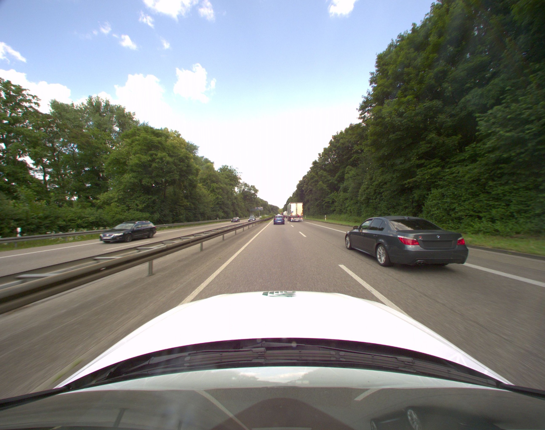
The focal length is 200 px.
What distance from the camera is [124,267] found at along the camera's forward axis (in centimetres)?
448

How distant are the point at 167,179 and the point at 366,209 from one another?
2704cm

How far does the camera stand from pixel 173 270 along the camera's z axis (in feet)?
20.5

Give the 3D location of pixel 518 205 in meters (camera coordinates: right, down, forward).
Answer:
(11.54, -0.39, 9.70)

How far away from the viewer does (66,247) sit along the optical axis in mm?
13205

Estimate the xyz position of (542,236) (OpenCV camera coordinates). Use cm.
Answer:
(1135, 95, 870)

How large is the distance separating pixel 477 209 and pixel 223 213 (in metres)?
56.5

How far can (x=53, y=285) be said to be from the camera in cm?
312

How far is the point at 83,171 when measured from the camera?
4819 centimetres

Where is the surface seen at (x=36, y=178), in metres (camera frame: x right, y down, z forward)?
(-33.64, -4.87, 28.60)

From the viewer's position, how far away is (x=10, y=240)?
12569 mm

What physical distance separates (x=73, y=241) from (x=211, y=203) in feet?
121

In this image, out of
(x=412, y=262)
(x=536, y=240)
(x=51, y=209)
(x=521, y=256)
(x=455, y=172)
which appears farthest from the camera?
(x=51, y=209)

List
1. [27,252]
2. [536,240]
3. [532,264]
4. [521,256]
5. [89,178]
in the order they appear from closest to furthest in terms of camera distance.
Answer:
[532,264], [521,256], [536,240], [27,252], [89,178]

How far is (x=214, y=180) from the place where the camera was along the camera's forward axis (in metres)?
62.6

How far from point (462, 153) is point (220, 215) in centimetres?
5363

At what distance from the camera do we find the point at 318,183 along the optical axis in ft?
159

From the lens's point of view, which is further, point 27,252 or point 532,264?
point 27,252

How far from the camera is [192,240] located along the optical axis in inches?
311

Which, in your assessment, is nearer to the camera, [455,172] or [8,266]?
[8,266]

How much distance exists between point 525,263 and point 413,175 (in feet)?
42.2

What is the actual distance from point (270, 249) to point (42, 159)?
158 ft

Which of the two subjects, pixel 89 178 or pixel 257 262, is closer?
pixel 257 262
